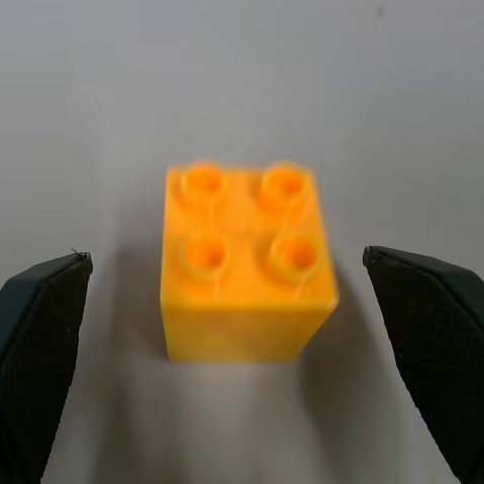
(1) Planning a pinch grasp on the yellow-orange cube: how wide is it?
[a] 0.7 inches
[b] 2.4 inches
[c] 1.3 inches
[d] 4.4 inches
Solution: [c] 1.3 inches
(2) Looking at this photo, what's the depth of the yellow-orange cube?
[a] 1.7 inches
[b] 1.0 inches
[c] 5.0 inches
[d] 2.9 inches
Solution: [d] 2.9 inches
